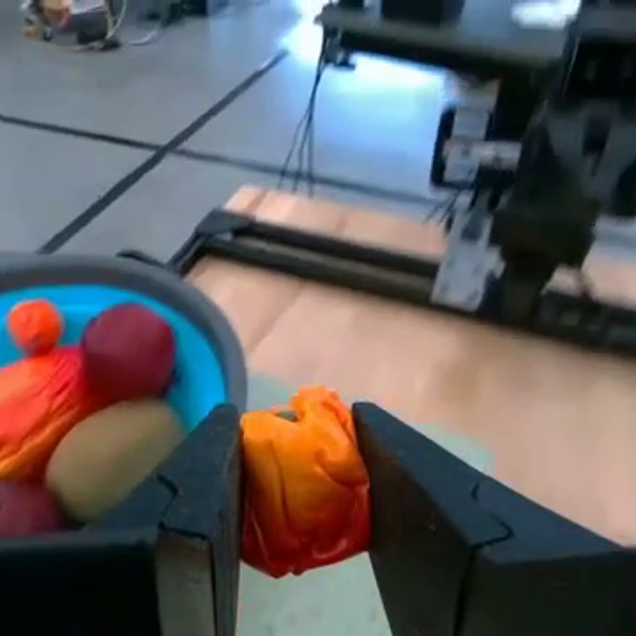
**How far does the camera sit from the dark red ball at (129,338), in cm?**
27.2 cm

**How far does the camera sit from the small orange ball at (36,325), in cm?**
30.9 cm

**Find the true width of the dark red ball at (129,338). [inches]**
1.7 in

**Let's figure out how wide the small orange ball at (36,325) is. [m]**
0.028 m

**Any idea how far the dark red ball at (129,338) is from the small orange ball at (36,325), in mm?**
69 mm

